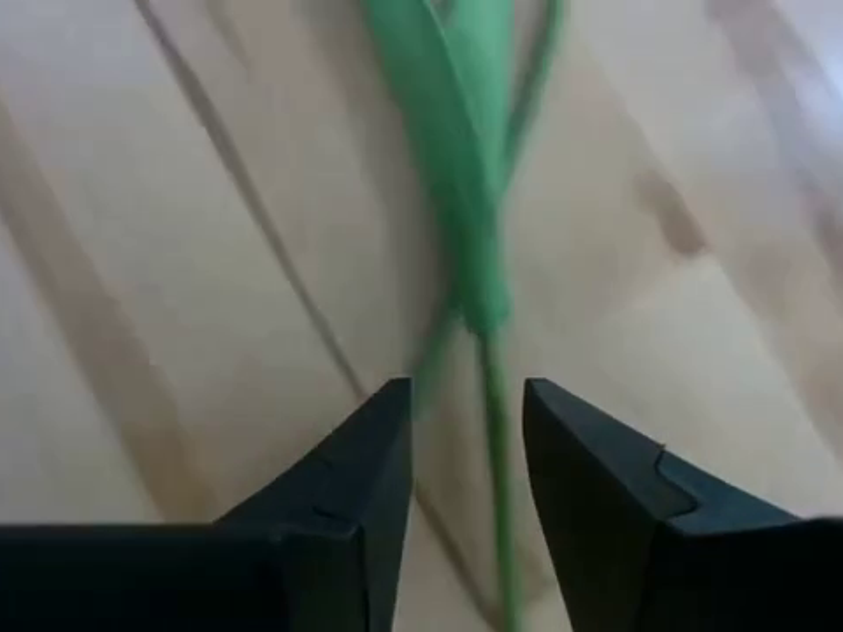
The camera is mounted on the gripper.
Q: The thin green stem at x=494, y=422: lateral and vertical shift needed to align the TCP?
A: 0.003 metres to the right, 0.007 metres down
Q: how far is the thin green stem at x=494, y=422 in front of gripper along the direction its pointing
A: approximately 0.007 metres
